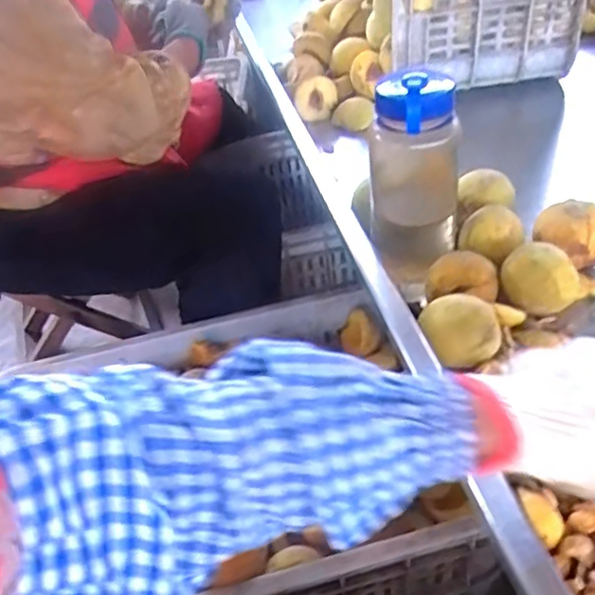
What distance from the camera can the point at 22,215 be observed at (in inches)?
33.01

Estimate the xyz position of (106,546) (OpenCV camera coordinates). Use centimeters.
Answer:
(-7.7, 10.0, 25.8)

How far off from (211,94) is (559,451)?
0.995 m

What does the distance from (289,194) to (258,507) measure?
98.7cm

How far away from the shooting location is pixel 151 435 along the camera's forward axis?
279 mm

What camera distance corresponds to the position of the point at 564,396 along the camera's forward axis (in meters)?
0.309

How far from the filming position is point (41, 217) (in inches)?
33.45

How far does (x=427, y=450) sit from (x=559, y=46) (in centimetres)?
81.1

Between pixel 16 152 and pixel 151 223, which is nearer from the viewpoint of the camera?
pixel 16 152

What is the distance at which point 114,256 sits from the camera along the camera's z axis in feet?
3.041

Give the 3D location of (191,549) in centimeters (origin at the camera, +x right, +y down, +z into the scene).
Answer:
(-5.0, 12.0, 30.4)

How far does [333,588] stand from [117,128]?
21.46 inches

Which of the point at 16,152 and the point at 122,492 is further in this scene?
the point at 16,152

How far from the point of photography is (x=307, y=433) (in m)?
0.290

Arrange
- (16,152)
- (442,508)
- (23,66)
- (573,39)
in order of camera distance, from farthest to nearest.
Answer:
1. (573,39)
2. (16,152)
3. (23,66)
4. (442,508)

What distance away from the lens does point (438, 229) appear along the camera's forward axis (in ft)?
1.918

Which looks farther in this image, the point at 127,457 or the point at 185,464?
the point at 185,464

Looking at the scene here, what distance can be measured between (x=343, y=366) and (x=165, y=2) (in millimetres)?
819

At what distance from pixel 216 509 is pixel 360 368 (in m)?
0.094

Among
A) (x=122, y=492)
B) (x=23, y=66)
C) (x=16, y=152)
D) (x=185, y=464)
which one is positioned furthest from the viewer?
(x=16, y=152)

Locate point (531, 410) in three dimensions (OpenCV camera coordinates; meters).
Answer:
(0.111, 0.054, 0.303)

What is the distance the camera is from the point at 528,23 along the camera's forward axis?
0.879 m

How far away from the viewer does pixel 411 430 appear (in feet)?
0.967
